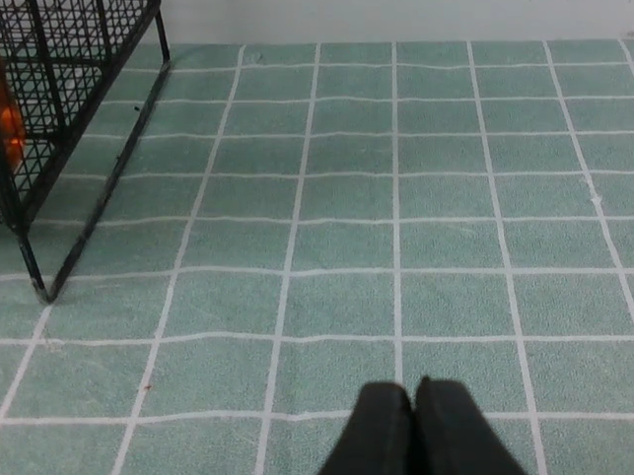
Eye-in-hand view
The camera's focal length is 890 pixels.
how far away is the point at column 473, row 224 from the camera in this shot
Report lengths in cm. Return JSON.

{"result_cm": 42}

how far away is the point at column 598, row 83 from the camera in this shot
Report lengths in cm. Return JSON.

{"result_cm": 52}

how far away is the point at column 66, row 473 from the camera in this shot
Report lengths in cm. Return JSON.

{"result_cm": 32}

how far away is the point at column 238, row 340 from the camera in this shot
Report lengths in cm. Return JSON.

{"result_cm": 37}

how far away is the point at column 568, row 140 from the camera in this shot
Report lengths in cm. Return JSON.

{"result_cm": 47}

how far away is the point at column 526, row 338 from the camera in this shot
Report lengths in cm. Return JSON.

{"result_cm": 36}

